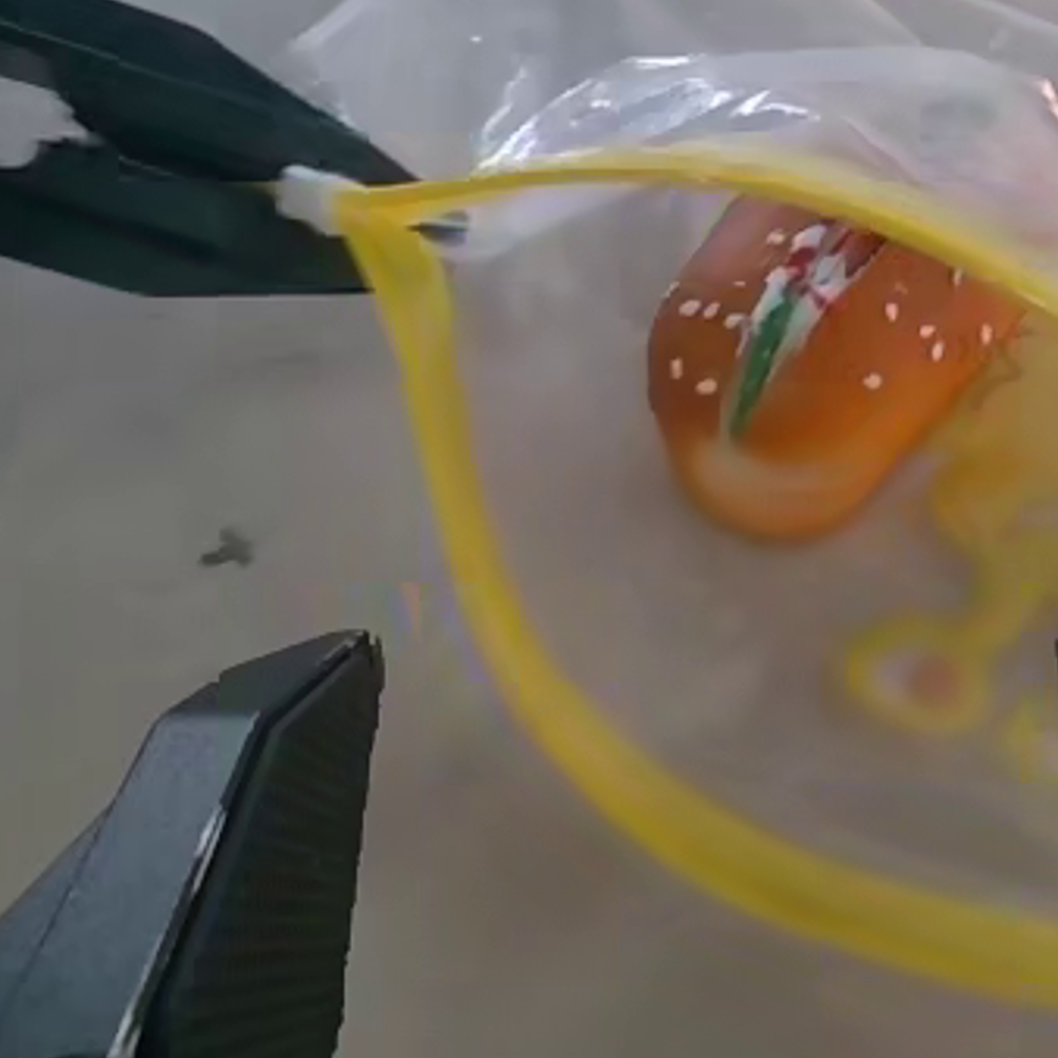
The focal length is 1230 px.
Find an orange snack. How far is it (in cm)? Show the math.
Location: (812, 342)
Opposite edges: (683, 275), (911, 445)
Apparent size = sqrt((911 - 683)^2 + (445 - 275)^2) = 284 px
Actual size: about 4.2 cm
Distance = focal length * actual size / apparent size = 1230 * 4.2 / 284 = 18.2 cm
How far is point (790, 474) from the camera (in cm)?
17.4
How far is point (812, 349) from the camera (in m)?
0.17
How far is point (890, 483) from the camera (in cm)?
19.0
